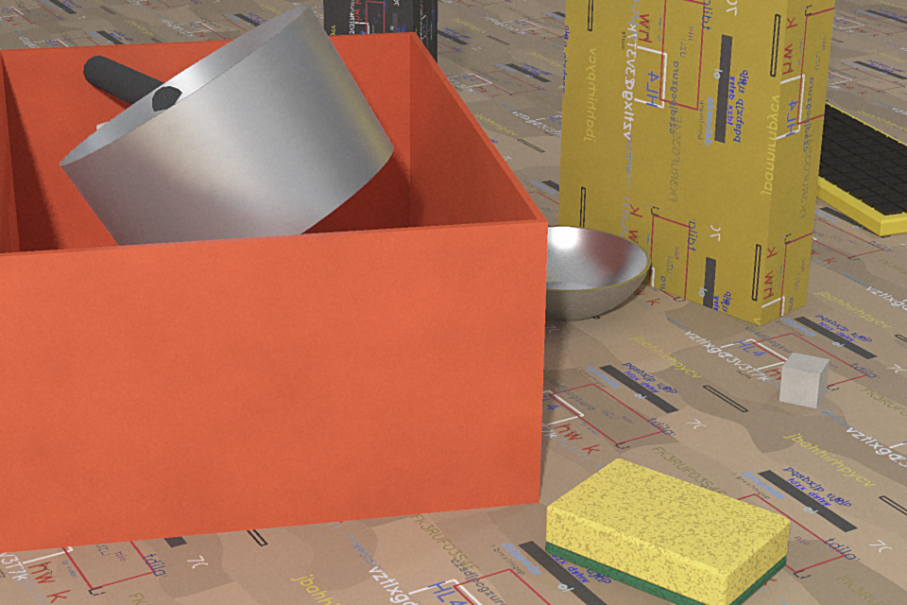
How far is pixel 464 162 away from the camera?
111.6 centimetres

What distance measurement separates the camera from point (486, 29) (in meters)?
1.968

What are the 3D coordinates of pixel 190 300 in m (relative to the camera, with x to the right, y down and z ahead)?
(-0.136, -0.001, 0.905)

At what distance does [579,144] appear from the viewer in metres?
1.298

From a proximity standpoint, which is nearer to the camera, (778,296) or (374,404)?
(374,404)

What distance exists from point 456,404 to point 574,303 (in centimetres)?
25.2

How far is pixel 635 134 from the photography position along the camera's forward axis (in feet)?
4.122

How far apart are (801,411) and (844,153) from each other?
1.568ft

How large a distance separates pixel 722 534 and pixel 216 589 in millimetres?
263

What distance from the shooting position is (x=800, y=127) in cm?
118.5

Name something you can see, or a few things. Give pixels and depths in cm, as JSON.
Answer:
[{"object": "cube", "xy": [804, 380], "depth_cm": 110.3}, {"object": "pot", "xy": [231, 140], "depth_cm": 93.4}]

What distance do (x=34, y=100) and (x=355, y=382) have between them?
1.423 feet

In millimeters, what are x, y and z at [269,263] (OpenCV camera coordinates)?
(-95, -20, 906)

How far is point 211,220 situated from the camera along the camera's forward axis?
0.946m

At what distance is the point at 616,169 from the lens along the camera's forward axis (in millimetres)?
1279

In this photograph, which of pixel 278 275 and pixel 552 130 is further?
pixel 552 130

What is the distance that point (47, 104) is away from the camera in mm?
1250

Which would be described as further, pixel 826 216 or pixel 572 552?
pixel 826 216
